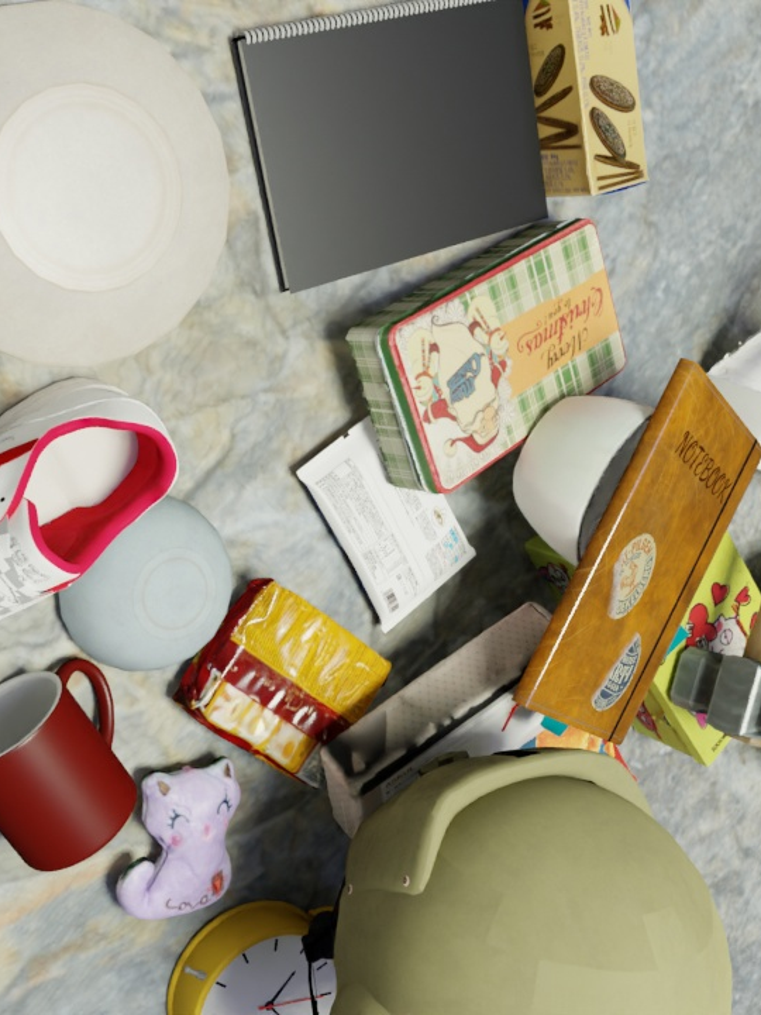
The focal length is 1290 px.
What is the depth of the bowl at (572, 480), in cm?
84.2
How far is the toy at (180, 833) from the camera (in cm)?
79.0
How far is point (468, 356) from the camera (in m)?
0.81
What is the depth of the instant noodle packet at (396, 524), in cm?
84.1
